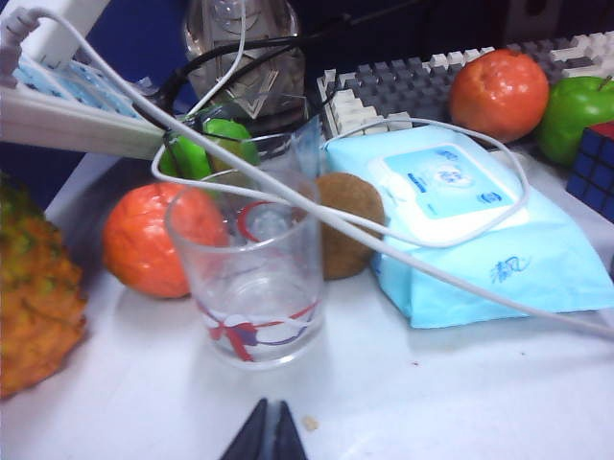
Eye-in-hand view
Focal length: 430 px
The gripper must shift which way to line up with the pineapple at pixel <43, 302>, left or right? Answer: left
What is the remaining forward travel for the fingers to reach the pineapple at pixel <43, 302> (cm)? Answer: roughly 11.9 cm
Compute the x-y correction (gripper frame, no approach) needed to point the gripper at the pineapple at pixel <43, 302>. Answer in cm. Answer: 13.6 cm to the left, 6.6 cm down
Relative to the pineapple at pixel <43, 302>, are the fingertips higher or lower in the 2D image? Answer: lower
